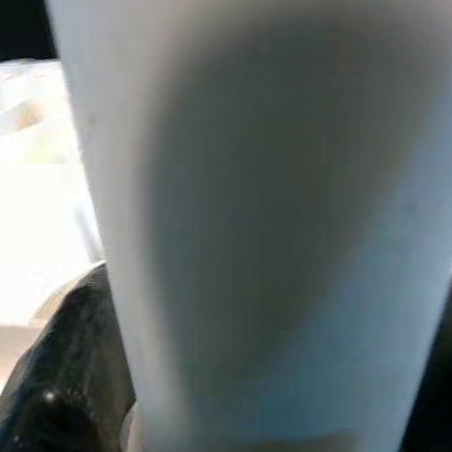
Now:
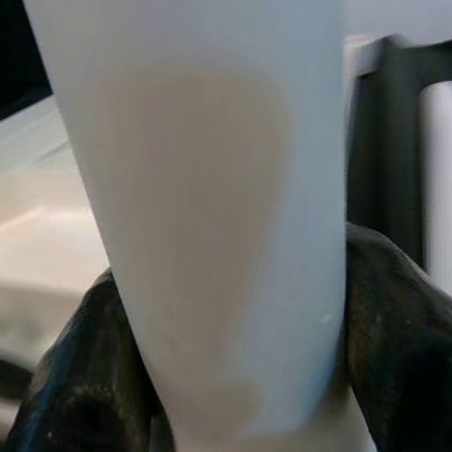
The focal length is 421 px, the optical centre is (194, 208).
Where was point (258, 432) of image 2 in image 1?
out of view
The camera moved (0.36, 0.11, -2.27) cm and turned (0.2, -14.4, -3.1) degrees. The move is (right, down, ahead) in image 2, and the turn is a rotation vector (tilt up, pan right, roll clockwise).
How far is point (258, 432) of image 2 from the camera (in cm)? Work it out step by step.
Same point in image 1: out of view, so can't triangulate
Estimated depth: about 6.5 cm
